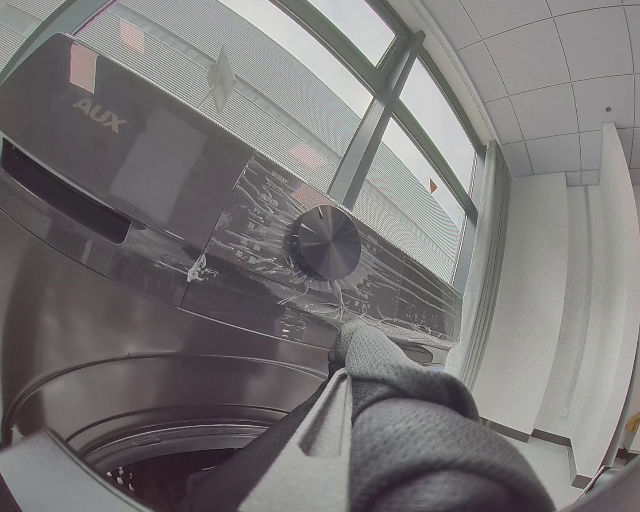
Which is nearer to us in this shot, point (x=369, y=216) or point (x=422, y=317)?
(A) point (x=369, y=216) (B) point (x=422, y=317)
B
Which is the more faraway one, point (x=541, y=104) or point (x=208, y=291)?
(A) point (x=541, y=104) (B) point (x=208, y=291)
A
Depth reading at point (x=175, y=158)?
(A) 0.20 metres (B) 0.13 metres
B
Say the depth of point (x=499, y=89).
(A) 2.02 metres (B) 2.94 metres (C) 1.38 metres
C
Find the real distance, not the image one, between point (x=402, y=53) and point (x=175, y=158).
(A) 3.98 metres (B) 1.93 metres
B
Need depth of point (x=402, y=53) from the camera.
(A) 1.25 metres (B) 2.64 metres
A
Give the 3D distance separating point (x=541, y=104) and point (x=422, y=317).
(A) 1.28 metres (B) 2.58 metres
B
